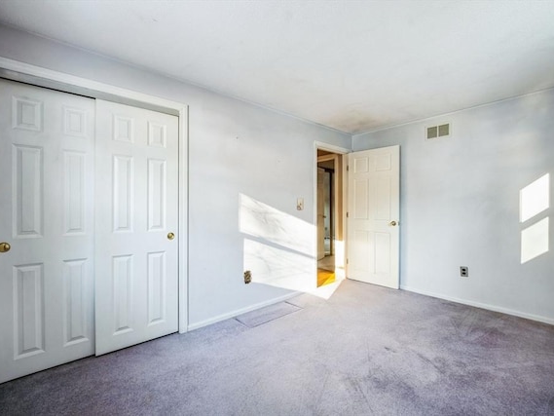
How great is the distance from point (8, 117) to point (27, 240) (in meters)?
0.85

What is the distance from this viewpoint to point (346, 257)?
4.62 meters

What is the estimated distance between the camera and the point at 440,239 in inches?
142

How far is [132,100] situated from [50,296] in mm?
1646

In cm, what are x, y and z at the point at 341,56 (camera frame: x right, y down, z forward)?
(52, -121, 225)

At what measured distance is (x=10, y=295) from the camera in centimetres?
198

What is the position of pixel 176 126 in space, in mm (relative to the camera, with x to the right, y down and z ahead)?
(-936, -767, 2677)

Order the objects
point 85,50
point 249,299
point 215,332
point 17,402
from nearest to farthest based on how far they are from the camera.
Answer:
point 17,402, point 85,50, point 215,332, point 249,299

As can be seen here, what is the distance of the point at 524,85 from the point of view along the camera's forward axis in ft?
8.88

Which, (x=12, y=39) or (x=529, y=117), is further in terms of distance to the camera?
(x=529, y=117)

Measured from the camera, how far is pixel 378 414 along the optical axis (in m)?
1.62

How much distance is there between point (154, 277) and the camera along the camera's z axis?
2.55 m

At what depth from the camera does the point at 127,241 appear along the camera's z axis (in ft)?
7.93

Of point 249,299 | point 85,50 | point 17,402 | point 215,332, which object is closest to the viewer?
point 17,402

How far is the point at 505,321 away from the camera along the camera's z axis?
9.45 feet

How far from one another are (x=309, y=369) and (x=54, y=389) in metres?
1.70

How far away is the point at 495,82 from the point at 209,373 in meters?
3.55

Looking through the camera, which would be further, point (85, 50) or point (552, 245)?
point (552, 245)

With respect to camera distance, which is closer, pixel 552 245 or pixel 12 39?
pixel 12 39

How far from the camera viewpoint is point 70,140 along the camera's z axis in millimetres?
2198

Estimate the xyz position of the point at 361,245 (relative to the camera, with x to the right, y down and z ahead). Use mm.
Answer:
(1332, 593, 4387)

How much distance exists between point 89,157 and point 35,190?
418 millimetres

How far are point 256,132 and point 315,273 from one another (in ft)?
6.82
